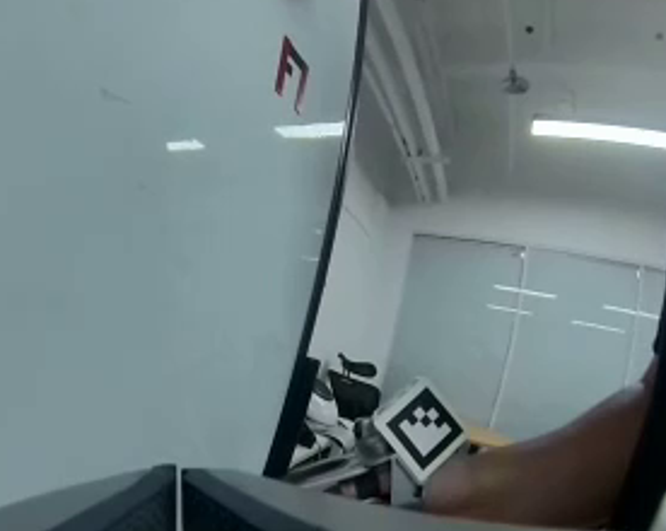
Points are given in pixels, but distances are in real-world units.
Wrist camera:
What is the distance between the point at (143, 129) and the point at (162, 124), measured point to point?
=> 1.5 cm.
Estimate the camera's range to the point at (471, 167).
=> 402.3 cm.
I want to know how far the point at (114, 237) is from the camera.
=> 16.3 cm.
Need the closer of the point at (377, 295) and the point at (143, 129) to the camera.
=> The point at (143, 129).
What is the direct line distance between the point at (435, 295) and the point at (471, 167)?
=> 136.6 cm.
